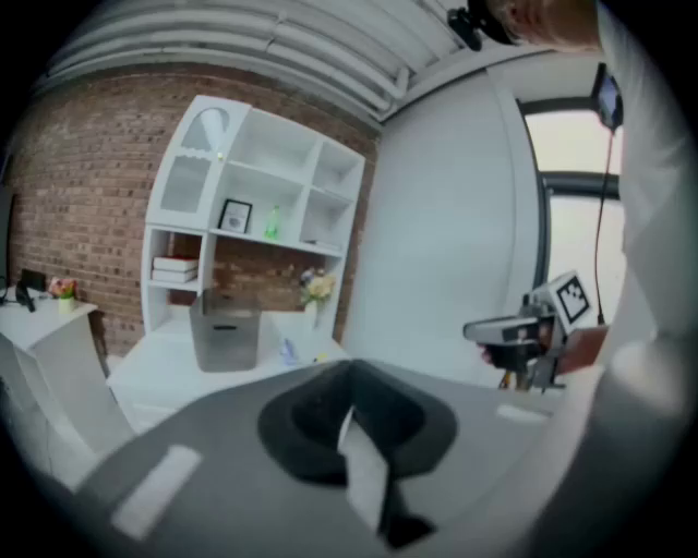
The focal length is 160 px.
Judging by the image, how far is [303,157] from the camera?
0.920 meters

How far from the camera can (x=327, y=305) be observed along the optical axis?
41.27 inches

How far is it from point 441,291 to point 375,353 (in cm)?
64.1

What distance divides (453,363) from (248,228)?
1.328m

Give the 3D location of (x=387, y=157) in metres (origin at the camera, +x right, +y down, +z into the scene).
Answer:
(0.319, -1.053, 1.201)

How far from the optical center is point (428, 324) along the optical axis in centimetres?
83.5

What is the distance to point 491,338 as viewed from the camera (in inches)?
6.68

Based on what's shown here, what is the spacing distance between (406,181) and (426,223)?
401mm

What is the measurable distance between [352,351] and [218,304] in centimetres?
104.3

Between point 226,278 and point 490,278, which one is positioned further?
point 226,278

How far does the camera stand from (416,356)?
2.836 feet

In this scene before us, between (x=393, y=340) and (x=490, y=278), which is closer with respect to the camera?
(x=490, y=278)

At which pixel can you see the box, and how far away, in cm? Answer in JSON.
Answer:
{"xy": [225, 338], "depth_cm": 45.4}

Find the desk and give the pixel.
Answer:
(164, 370)

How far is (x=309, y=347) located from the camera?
0.830 metres

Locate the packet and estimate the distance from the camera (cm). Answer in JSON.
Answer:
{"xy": [288, 354], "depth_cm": 62.9}

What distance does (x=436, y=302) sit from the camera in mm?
811

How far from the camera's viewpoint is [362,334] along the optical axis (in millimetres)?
1250

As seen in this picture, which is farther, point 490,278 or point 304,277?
point 304,277

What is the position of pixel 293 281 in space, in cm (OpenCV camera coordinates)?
(-39.7, 1.4, 111.6)
